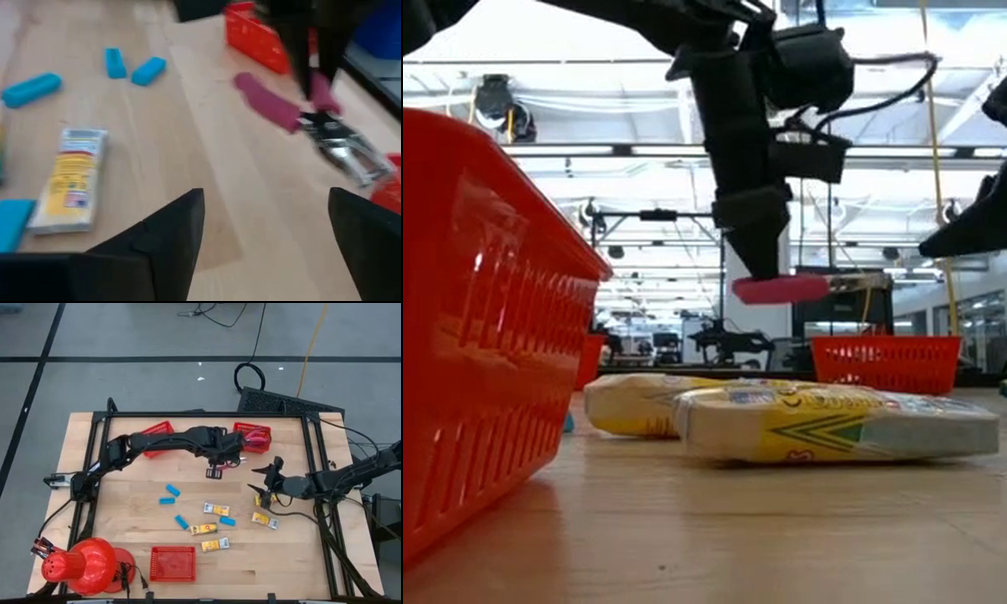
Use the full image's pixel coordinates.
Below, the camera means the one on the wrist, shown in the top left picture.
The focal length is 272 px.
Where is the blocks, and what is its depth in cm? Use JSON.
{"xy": [29, 88], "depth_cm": 27.7}
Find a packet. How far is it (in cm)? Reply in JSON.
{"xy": [67, 180], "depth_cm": 20.2}
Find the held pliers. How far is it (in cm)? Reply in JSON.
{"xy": [306, 117], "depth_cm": 18.2}
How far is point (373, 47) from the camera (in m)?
2.96
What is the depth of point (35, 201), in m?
0.20
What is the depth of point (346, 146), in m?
0.16
